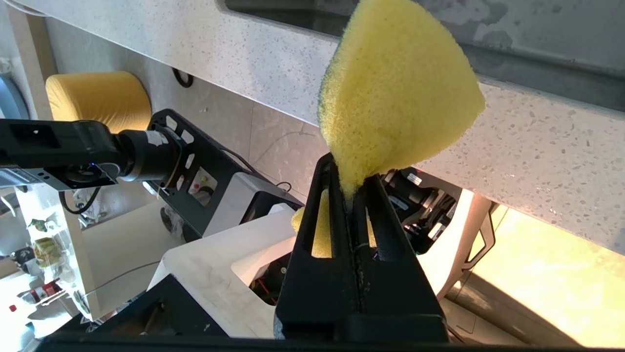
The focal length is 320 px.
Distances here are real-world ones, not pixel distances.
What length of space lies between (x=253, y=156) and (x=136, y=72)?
3.737ft

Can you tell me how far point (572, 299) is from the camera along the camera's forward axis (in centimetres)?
107.7

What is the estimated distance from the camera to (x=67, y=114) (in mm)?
1834

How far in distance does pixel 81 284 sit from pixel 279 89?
4.920 ft

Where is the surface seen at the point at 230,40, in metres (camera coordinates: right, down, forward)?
(-0.110, -0.180, 0.412)

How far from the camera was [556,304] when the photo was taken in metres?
1.109

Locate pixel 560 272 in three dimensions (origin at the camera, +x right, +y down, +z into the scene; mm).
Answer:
(848, 323, 1076)

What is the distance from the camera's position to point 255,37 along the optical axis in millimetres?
387

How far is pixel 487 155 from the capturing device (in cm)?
28.4

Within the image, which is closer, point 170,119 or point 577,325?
point 170,119

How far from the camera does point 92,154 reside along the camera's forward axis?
0.434 meters

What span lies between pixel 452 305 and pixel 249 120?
130.0 cm

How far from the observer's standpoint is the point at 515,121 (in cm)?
26.3

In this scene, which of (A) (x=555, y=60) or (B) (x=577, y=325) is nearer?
(A) (x=555, y=60)

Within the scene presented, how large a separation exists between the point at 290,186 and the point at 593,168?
144.0 cm

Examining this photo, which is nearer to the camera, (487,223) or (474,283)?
(487,223)

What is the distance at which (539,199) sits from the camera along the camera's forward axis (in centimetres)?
27.1
